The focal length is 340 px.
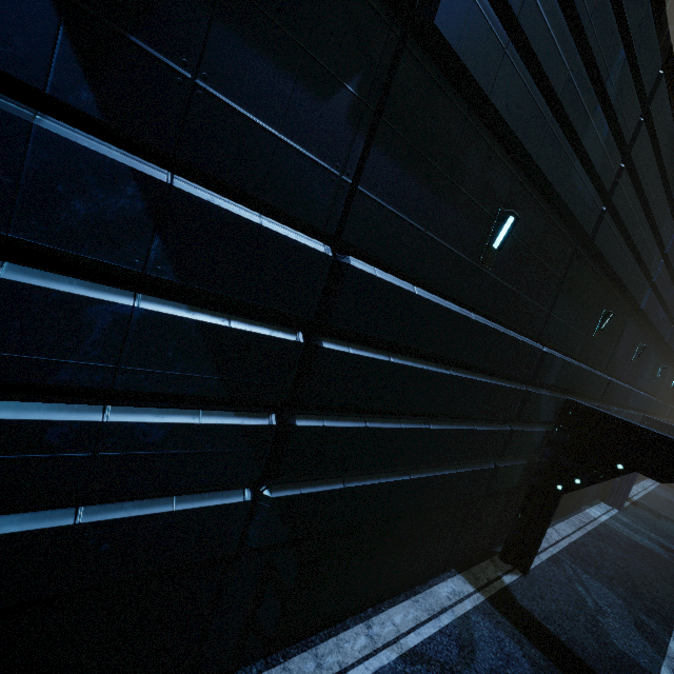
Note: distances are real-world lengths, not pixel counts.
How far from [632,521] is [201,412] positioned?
70.7 feet

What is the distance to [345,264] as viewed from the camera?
3.64 m

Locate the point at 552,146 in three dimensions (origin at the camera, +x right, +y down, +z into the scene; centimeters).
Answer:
(334, -295, 523)

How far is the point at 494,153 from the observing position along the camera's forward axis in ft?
15.7

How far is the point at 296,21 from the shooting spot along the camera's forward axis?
283 cm

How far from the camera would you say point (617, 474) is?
26.7 ft

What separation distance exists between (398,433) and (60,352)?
13.6 ft

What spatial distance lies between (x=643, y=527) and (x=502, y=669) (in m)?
15.2

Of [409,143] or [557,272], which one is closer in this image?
[409,143]

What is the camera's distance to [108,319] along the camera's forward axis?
2.49m

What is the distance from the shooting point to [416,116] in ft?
12.6

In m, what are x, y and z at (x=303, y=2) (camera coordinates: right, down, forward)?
(-0.28, -2.80, 2.83)

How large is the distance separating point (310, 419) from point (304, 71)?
137 inches

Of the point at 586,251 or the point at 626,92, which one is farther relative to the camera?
the point at 586,251

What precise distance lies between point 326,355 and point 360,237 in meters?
1.40

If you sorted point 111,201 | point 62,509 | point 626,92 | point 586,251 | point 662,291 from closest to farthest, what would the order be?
point 111,201 → point 62,509 → point 626,92 → point 586,251 → point 662,291

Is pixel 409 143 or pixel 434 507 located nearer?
pixel 409 143

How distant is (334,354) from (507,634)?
7696 mm

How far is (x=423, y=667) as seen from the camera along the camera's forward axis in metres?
5.77

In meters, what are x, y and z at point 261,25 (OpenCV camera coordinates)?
(-0.60, -2.49, 2.70)

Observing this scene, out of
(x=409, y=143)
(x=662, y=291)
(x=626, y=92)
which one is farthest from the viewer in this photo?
(x=662, y=291)

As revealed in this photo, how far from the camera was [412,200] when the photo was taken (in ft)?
13.6

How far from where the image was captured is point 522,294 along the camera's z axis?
6.48 meters
